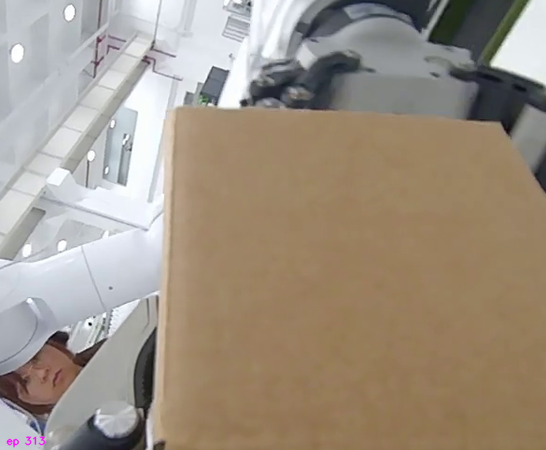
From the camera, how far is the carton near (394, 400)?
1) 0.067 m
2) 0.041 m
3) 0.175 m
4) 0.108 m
1) 0.067 m

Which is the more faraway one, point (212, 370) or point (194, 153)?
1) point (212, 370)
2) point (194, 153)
2) point (194, 153)

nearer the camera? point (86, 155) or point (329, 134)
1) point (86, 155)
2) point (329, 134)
2) point (329, 134)

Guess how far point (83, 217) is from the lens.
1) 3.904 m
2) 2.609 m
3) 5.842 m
3) 5.842 m

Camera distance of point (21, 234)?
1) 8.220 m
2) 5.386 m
2) 5.386 m

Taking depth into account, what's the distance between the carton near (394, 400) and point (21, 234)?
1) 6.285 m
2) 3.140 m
1) 6.285 m

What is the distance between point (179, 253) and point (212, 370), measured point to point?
0.023 m

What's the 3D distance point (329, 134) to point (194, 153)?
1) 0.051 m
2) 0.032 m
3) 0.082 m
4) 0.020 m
2) 0.032 m

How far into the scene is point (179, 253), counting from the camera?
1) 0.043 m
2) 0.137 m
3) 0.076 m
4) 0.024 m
3) 0.076 m

